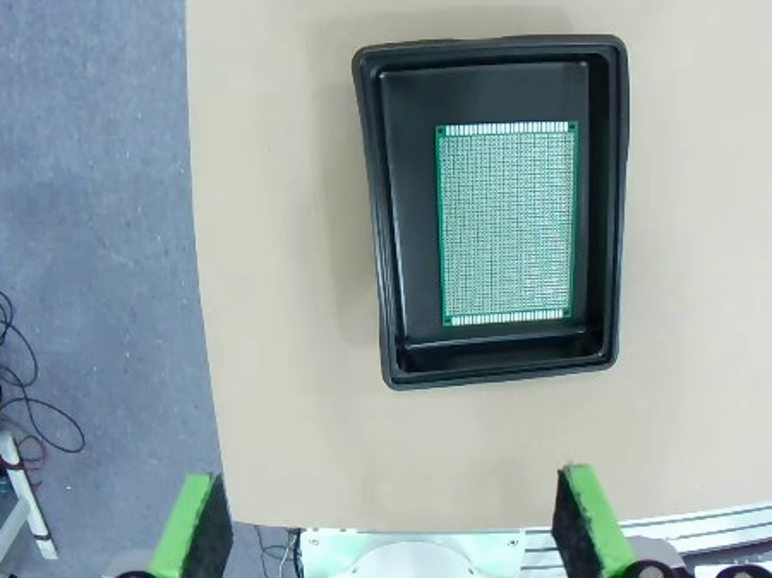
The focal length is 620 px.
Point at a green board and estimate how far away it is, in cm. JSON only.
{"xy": [506, 177], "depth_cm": 33.8}
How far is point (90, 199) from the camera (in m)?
1.250
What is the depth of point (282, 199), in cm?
34.5
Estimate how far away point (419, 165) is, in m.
0.335
